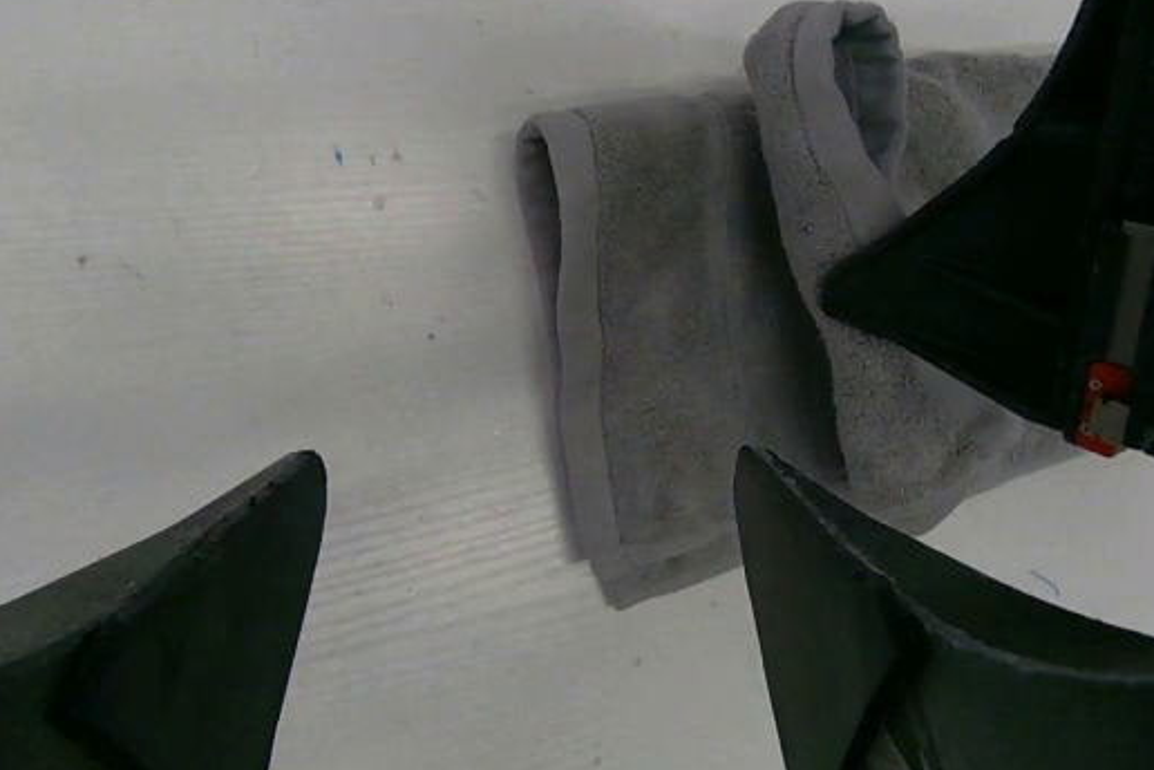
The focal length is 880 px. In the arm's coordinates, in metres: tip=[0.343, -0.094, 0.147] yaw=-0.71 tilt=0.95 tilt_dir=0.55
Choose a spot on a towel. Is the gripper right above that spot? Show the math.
Towel: pixel (687, 218)
Going straight down, the gripper lands at: (372, 410)
Error right in the picture ≈ 0.103 m
Error up in the picture ≈ 0.065 m
Picture right, in the arm's axes = (cos(yaw), sin(yaw)) = (cos(-0.71), sin(-0.71)) = (0.758, -0.652)
Picture up, in the arm's axes = (-sin(yaw), cos(yaw)) = (0.652, 0.758)
Move = error right · picture right + error up · picture up = 0.103 · (0.758, -0.652) + 0.065 · (0.652, 0.758) = (0.120, -0.018) m
New position = tip + move = (0.343, -0.094) + (0.120, -0.018) = (0.463, -0.112) m
Length of the move = √(0.120² + (-0.018)²) = 0.121 m
Lined up (within 0.02 m)? 0.121 ≥ 0.02, so no
